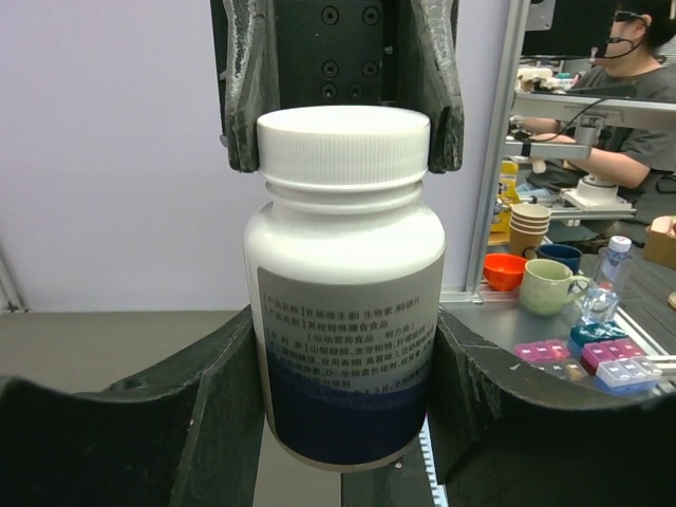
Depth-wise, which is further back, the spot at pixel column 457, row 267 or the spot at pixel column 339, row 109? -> the spot at pixel column 457, row 267
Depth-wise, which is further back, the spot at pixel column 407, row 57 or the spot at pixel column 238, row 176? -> the spot at pixel column 238, row 176
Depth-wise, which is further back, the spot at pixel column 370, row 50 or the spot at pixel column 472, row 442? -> the spot at pixel column 370, row 50
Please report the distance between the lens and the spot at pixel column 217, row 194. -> 81.7 cm
